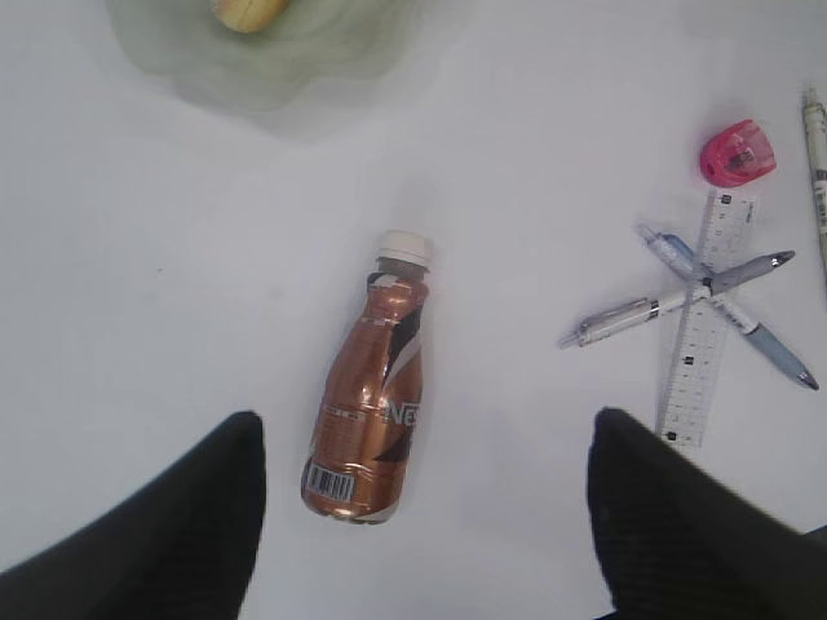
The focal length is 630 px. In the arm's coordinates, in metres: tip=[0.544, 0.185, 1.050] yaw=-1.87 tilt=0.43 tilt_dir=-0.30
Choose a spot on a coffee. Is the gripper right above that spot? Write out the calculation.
Coffee: pixel (375, 402)
Where the gripper would land: (418, 372)
Gap right in the image ≈ -0.023 m
Gap up in the image ≈ -0.016 m
Image right, in the arm's axes = (cos(yaw), sin(yaw)) = (cos(-1.87), sin(-1.87)) = (-0.295, -0.956)
Image up, in the arm's axes = (-sin(yaw), cos(yaw)) = (0.956, -0.295)
Move = gap right × image right + gap up × image up = -0.023 × (-0.295, -0.956) + (-0.016) × (0.956, -0.295) = (-0.009, 0.027) m
New position = tip + move = (0.544, 0.185) + (-0.009, 0.027) = (0.535, 0.212) m
Length of the move = √((-0.009)² + 0.027²) = 0.028 m
Lined up (within 0.02 m)? 0.028 ≥ 0.02, so no
